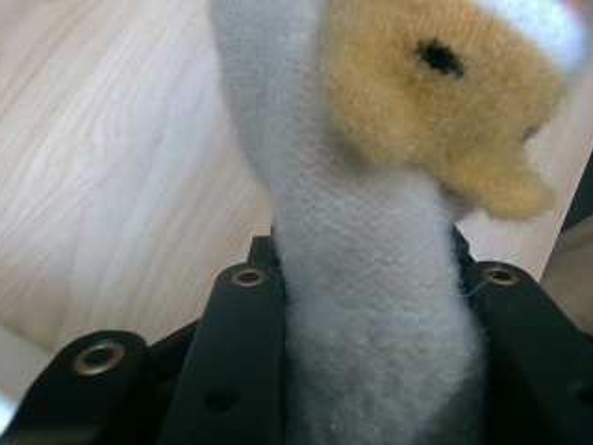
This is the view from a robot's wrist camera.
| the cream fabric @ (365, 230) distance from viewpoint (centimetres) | 6.7 |
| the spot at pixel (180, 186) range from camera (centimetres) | 23.9 |
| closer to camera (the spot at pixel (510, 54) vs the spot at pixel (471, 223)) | spot at pixel (510, 54) |
